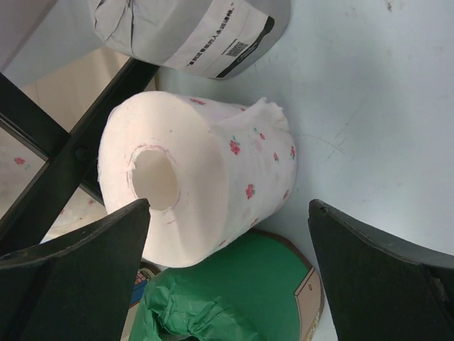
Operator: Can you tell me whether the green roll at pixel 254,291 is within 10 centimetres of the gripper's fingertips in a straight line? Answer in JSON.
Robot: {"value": true}
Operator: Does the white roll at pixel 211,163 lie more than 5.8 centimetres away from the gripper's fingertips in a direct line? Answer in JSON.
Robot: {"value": false}
